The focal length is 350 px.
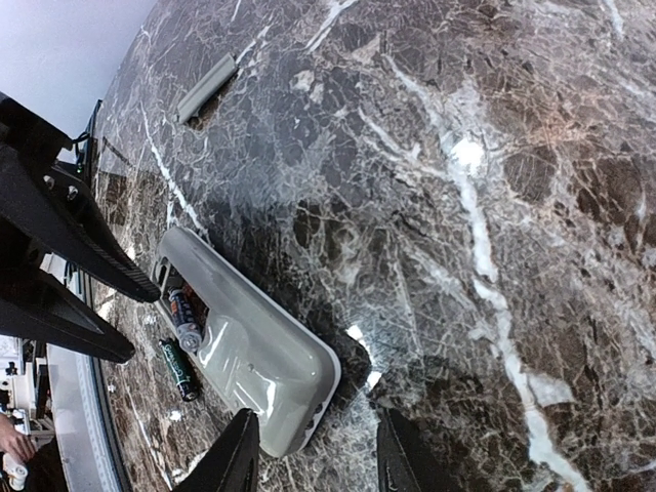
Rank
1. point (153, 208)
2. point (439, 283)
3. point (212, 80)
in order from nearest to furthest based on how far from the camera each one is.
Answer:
point (439, 283), point (212, 80), point (153, 208)

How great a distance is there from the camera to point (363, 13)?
0.441 ft

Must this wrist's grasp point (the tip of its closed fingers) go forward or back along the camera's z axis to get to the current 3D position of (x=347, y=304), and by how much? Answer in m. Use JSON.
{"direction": "forward", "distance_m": 0.026}

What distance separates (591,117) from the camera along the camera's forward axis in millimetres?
73

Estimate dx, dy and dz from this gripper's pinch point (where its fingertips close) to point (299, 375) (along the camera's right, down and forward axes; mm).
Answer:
(-6, -11, 12)

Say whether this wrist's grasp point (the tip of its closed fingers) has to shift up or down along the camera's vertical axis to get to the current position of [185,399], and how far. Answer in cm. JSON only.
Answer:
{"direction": "down", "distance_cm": 3.1}

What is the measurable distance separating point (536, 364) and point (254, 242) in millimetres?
123

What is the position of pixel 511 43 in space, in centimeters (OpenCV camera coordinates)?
(6.3, -6.6, 9.0)

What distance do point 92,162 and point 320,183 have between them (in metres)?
0.498

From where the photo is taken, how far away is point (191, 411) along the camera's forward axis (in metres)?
0.179

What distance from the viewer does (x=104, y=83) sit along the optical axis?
53.5 centimetres

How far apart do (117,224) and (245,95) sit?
0.213 metres

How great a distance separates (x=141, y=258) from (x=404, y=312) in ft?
0.716

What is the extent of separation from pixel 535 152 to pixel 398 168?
4.6 centimetres

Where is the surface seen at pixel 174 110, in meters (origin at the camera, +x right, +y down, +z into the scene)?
(-0.116, -0.110, 0.254)

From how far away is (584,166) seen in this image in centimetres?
7.4

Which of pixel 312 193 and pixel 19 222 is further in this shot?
pixel 312 193

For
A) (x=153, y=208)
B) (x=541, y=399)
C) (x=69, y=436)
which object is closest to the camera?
(x=541, y=399)

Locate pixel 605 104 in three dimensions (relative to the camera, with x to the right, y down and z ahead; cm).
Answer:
(8.1, -4.0, 7.0)

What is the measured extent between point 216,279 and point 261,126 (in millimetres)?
80

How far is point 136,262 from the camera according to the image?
257 millimetres

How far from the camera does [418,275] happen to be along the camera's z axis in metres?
0.104

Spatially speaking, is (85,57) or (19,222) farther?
(85,57)

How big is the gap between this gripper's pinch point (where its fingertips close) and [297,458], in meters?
0.046

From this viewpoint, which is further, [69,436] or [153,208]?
[69,436]

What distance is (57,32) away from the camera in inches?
16.16

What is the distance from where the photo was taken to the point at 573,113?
77 mm
